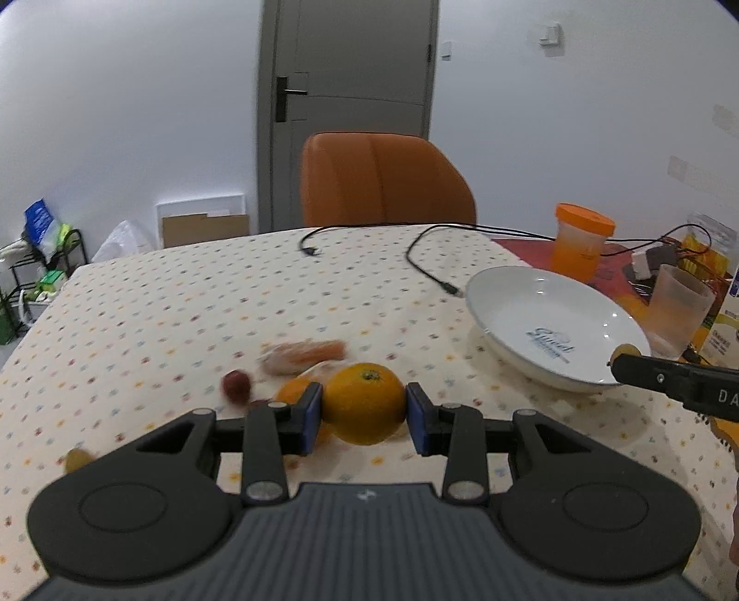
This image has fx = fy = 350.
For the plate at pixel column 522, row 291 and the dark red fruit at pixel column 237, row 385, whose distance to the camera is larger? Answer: plate
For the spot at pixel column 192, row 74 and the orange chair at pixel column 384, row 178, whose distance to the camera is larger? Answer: spot at pixel column 192, row 74
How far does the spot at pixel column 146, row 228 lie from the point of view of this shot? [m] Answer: 1.471
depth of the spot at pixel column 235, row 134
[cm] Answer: 141.2
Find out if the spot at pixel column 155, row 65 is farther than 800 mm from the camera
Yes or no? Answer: Yes.
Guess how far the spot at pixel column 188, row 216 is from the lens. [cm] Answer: 147.4
